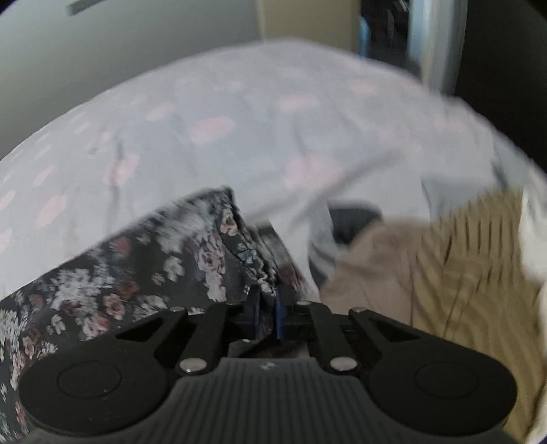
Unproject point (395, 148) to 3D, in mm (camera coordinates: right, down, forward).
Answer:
(175, -117, 312)

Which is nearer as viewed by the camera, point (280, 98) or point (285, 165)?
point (285, 165)

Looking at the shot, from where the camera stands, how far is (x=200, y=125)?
392mm

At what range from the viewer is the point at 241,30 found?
1172mm

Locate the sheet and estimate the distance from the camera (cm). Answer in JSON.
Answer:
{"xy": [239, 119], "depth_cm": 38.6}

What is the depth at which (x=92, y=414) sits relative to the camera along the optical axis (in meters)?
0.032

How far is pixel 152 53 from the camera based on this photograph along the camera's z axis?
1.087m

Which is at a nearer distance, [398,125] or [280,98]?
[398,125]

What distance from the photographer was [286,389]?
0.048m

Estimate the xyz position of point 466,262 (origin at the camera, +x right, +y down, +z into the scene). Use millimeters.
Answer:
(133, 21, 136)

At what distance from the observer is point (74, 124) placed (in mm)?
552

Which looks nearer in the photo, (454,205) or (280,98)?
(454,205)

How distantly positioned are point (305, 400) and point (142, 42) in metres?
1.657

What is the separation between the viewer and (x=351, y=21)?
51.14 inches

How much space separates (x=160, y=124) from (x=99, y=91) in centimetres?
124.2

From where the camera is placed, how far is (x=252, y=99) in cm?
43.3

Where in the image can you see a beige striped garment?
(444, 290)

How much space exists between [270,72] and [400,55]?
2964 mm

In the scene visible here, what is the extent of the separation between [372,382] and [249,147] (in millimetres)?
328
